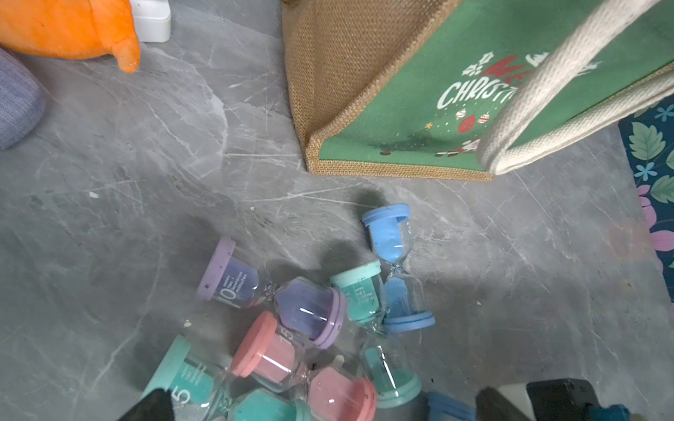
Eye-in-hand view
In this photo, of pixel (324, 19) and pixel (323, 175), the one closer to the camera is pixel (324, 19).
As the crow flies, pixel (323, 175) to pixel (80, 390) is 8.9 inches.
Pixel (622, 63) appears at a camera distance of 7.9 inches.
Measured from the camera, the farther of pixel (80, 390) and pixel (73, 157) is pixel (73, 157).
The distance of pixel (324, 19) from pixel (622, 63) is about 7.5 inches.
From the viewpoint of this photo, pixel (288, 399) is 8.1 inches away.
